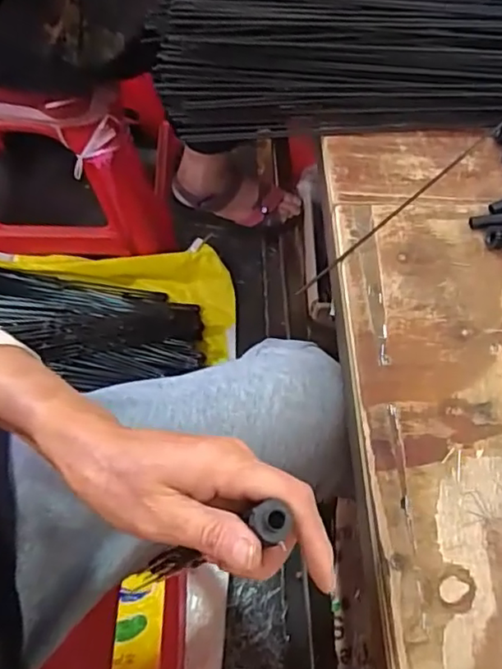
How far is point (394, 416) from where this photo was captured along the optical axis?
1.202 feet

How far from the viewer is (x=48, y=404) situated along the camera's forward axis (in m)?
0.341

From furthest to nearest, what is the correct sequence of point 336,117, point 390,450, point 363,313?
point 336,117 > point 363,313 > point 390,450

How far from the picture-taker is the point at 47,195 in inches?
62.62

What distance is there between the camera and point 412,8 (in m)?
0.450

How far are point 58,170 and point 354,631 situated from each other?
1.294 meters

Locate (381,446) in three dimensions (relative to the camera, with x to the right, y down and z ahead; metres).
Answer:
(0.089, 0.072, 0.360)

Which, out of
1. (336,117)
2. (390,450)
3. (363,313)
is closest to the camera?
(390,450)

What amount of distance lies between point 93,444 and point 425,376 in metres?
0.212

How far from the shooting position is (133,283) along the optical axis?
119.1cm

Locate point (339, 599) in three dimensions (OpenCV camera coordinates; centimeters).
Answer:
(16.4, 45.0, 97.1)

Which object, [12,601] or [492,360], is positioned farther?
[12,601]

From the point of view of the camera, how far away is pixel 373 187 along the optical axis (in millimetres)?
436

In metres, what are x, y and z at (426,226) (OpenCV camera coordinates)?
(0.142, -0.087, 0.424)

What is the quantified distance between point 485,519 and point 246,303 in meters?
0.967

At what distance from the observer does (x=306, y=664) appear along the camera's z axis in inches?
37.17

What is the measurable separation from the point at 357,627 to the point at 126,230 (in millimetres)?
827

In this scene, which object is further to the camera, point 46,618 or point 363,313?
point 46,618

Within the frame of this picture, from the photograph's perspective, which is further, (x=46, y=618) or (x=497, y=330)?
(x=46, y=618)

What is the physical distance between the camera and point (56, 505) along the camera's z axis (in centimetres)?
44.0

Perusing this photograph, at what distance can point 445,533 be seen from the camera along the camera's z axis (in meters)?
0.338

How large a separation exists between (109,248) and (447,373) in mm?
885

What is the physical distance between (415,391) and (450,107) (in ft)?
0.832
